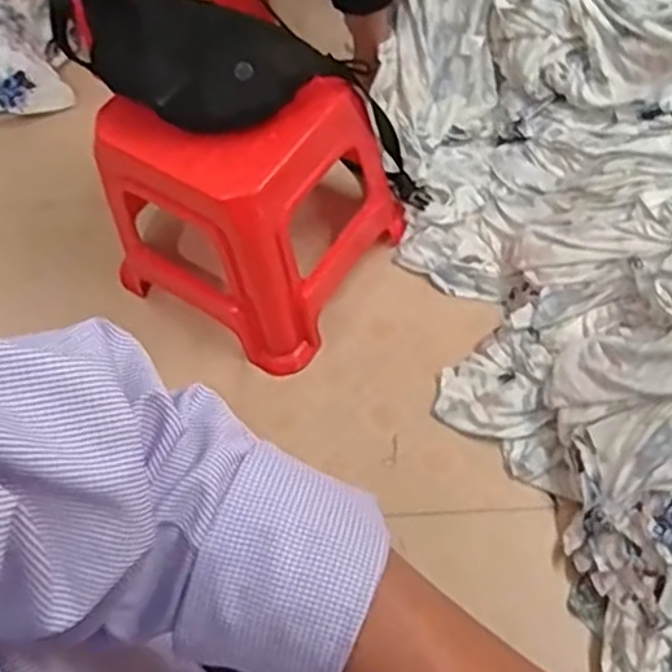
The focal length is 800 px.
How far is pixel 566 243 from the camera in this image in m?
1.02

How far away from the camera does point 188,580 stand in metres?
0.33

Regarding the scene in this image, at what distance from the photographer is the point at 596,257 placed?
983 millimetres

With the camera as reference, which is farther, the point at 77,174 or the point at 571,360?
the point at 77,174

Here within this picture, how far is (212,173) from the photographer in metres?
0.92

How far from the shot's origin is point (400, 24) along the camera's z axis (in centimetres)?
124.6

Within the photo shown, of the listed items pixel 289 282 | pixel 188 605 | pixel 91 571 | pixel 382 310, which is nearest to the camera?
pixel 91 571

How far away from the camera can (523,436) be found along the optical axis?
100.8 cm

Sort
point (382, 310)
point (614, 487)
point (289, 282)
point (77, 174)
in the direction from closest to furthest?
point (614, 487)
point (289, 282)
point (382, 310)
point (77, 174)

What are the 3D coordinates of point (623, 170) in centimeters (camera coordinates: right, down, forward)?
(37.0, -21.4, 99.7)

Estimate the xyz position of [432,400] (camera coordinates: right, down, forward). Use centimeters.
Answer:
(13.0, 8.2, 106.4)

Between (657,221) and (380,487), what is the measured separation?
0.47m

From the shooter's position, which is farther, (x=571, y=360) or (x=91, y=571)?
(x=571, y=360)

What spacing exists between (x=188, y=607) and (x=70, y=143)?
46.07 inches

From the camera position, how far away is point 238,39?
0.89m

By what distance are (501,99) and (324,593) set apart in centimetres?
108.2

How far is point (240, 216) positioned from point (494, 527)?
1.599 ft

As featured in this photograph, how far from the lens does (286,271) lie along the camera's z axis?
100.4cm

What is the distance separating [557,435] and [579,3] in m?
0.64

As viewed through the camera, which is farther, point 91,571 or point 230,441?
point 230,441

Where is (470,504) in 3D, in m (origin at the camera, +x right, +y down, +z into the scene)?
(0.170, 0.207, 1.014)

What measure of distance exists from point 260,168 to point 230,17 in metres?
0.17

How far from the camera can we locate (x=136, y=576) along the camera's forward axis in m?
0.34
